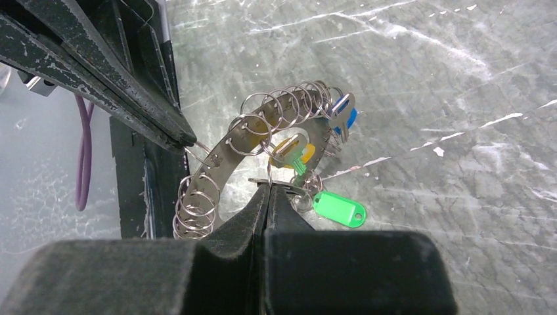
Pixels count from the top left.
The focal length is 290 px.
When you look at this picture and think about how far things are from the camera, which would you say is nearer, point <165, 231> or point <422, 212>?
Point <422, 212>.
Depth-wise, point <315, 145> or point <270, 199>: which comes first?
Point <270, 199>.
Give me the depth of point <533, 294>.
19.2 centimeters.
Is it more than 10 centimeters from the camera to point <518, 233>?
Yes.
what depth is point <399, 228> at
23.5 centimeters.
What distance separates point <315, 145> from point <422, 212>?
11.5 centimeters.
